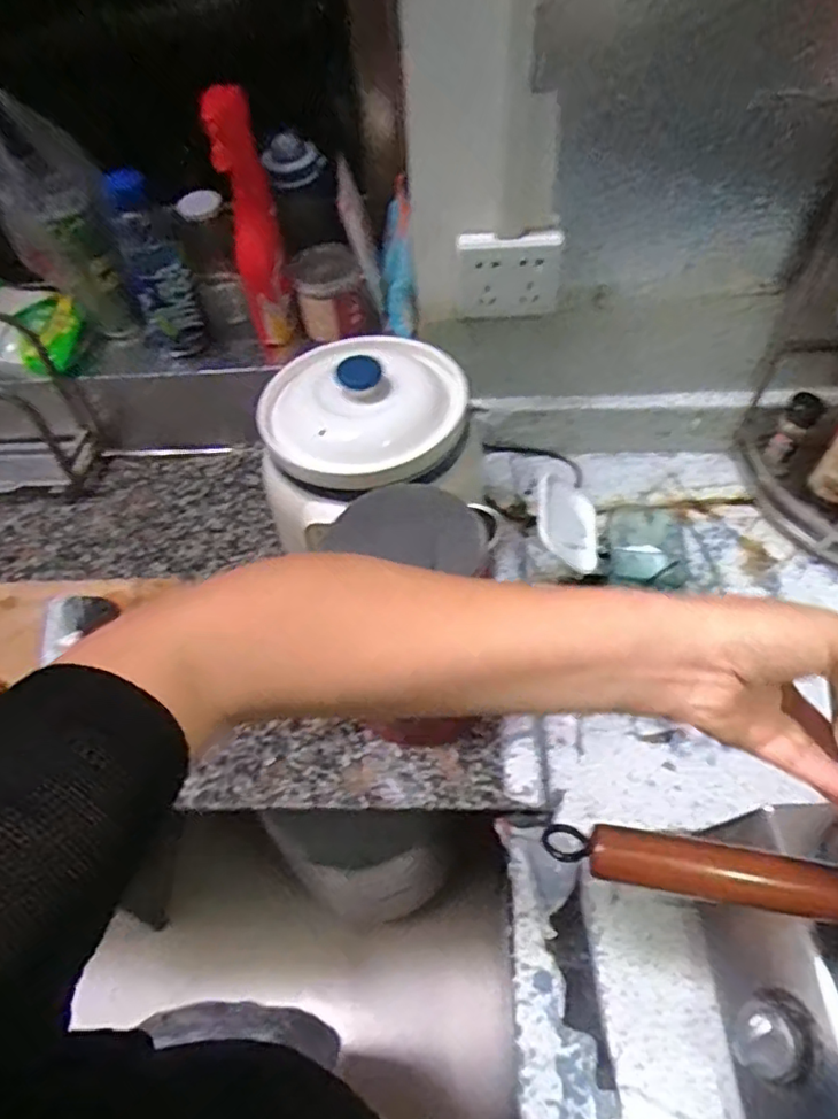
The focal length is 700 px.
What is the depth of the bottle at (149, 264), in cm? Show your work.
Opposite edges: (120, 169), (189, 358)
Actual size ≈ 24.3 cm
Apparent size = sqrt((189 - 120)^2 + (358 - 169)^2) = 201 px
Distance = focal length * actual size / apparent size = 700 * 24.3 / 201 = 84.6 cm
